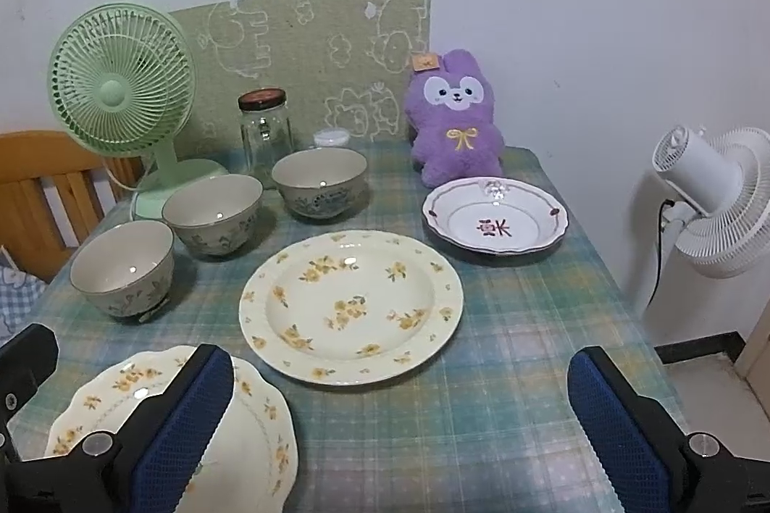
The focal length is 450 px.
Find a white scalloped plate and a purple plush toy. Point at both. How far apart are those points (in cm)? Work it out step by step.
White scalloped plate: pixel (489, 216), depth ≈ 55.8 cm
Purple plush toy: pixel (448, 104), depth ≈ 62.1 cm
Difference across the image ≈ 16.7 cm
Depth difference = 62.1 - 55.8 = 6.3 cm
Total distance = sqrt(difference across the image^2 + depth difference^2) = sqrt(16.7^2 + 6.3^2) = 17.8 cm
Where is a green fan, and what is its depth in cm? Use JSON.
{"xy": [119, 65], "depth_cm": 44.0}
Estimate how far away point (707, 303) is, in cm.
103.7
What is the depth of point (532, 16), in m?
0.652
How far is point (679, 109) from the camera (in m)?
0.734
